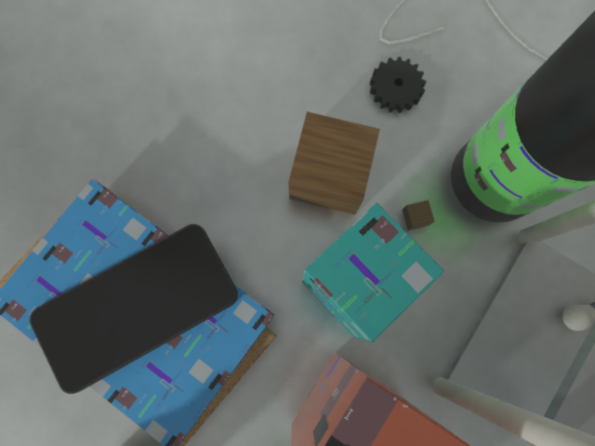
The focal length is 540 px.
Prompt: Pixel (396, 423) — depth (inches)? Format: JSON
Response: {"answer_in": 10.7}

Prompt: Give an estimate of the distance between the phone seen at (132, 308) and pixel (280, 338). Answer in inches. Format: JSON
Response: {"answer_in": 5.5}

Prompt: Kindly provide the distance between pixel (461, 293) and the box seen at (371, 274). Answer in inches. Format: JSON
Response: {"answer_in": 6.3}

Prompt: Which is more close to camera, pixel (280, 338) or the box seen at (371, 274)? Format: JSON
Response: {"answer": "box seen at (371, 274)"}

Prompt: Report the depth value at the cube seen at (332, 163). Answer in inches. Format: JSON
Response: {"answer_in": 18.1}

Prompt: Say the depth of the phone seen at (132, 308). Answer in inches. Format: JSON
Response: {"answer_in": 16.9}

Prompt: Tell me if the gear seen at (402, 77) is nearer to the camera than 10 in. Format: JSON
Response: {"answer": false}

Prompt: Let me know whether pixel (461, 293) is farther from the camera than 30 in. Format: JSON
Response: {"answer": false}

